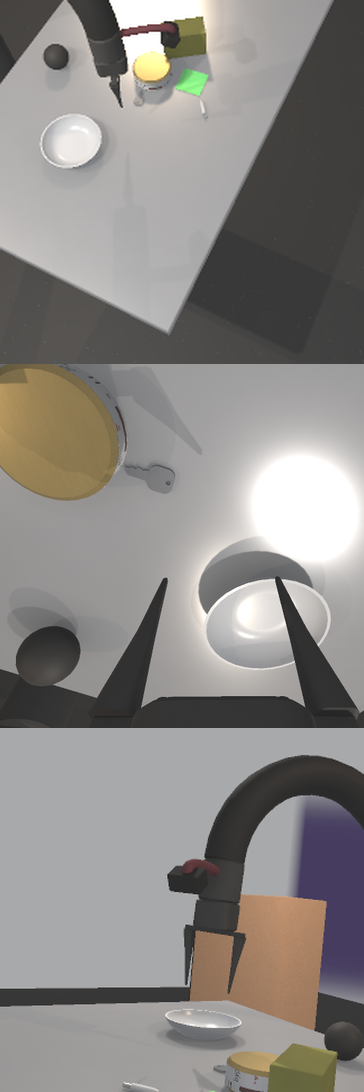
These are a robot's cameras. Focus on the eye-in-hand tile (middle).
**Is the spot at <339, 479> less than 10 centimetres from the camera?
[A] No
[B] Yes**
[A]

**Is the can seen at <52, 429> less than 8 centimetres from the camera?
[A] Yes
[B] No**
[B]

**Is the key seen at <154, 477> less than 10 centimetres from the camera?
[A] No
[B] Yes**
[A]

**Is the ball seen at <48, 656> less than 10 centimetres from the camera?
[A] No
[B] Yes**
[A]

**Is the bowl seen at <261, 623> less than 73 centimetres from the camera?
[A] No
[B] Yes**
[B]

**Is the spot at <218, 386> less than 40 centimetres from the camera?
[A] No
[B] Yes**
[B]

